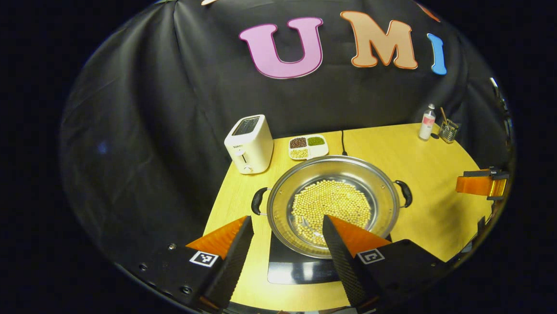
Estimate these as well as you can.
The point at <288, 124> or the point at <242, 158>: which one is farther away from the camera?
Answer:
the point at <288, 124>
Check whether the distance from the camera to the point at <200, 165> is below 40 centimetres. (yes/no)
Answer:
no
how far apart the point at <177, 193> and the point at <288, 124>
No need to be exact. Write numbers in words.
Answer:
fifty-nine centimetres
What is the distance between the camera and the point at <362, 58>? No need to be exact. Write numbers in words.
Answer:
thirty-eight centimetres
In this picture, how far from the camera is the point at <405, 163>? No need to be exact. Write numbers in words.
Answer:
forty-one centimetres
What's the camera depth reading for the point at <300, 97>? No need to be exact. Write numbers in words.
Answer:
fifty-five centimetres
